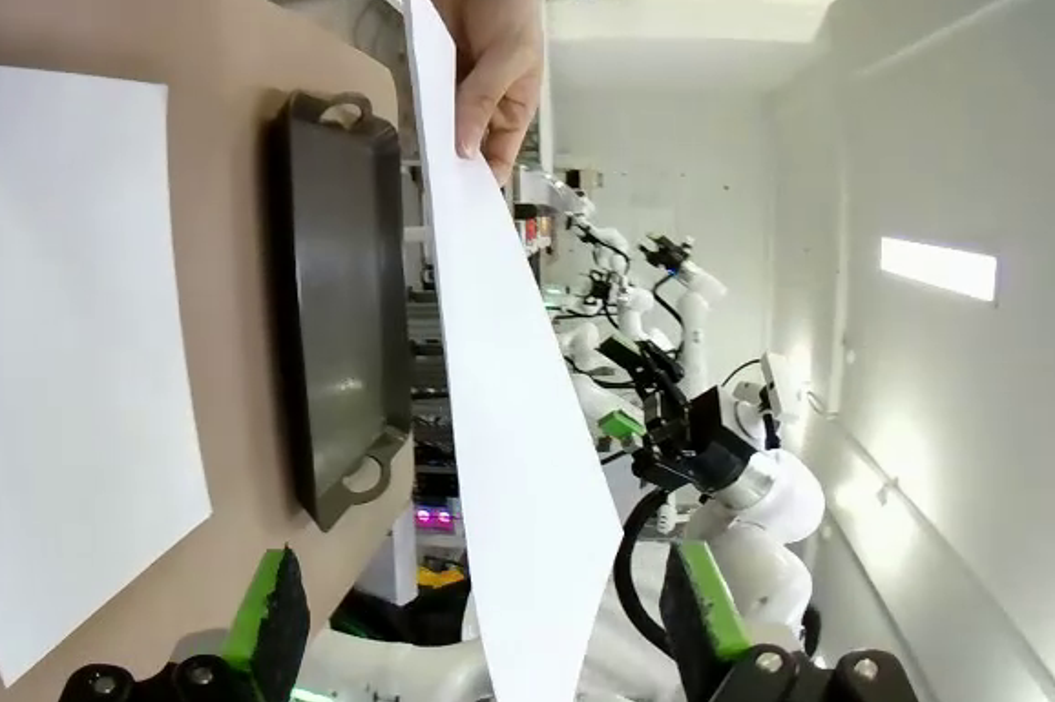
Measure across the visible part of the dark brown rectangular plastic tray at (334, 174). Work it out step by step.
Real size ≈ 40.3 cm
Opposite edges: (328, 101), (346, 507)
Size in the image = √((346 − 328)² + (507 − 101)²) = 406 px
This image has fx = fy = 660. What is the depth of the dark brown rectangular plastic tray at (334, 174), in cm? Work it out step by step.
Distance = focal length × real size ÷ size in the image = 660 × 40.3 ÷ 406 = 65.5 cm
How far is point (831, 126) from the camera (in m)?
3.454
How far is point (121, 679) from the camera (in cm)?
8.5
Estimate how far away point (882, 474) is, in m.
2.847
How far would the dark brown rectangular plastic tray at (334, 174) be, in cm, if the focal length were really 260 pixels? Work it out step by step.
Distance = focal length × real size ÷ size in the image = 260 × 40.3 ÷ 406 = 25.8 cm
